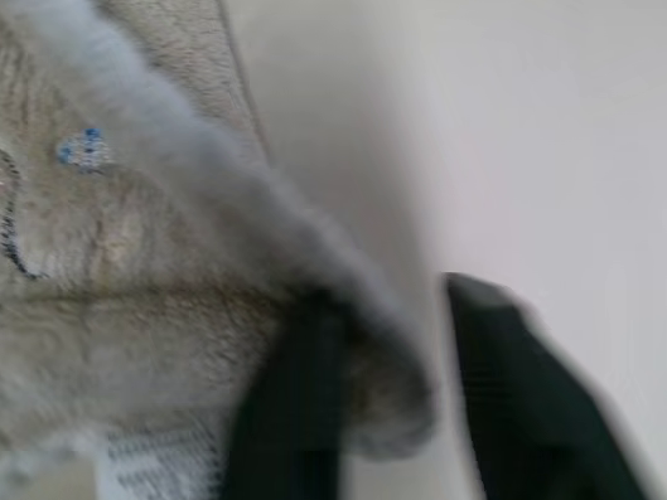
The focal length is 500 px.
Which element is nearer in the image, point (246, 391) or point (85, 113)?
point (246, 391)

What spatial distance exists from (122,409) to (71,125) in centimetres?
5.0

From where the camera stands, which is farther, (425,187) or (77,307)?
(425,187)

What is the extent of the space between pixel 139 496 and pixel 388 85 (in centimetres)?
12.7

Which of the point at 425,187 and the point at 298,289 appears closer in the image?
the point at 298,289

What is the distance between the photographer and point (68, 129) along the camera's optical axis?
3.47 inches

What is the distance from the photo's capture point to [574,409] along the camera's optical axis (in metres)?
0.06

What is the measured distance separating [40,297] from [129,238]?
0.65 inches

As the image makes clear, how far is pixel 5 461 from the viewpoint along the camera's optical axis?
0.251ft

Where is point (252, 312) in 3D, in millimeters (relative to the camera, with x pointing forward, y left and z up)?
(87, 14, -11)

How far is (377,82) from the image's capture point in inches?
5.95

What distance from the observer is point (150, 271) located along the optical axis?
0.09 meters

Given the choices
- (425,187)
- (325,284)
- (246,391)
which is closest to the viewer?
(246,391)

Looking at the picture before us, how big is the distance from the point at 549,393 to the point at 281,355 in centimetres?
3.7

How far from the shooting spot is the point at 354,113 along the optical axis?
0.476 feet

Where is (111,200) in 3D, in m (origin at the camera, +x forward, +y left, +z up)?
(0.088, 0.039, 0.009)

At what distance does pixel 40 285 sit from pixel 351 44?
106 mm

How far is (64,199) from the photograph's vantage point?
86 millimetres

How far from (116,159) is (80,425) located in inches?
1.79

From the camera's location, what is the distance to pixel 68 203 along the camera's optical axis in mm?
86

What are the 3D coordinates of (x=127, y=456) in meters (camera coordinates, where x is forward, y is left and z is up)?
(0.084, 0.035, -0.035)

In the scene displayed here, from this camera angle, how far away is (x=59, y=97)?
8.8 centimetres

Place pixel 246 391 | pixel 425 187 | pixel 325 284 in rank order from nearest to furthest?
pixel 246 391, pixel 325 284, pixel 425 187
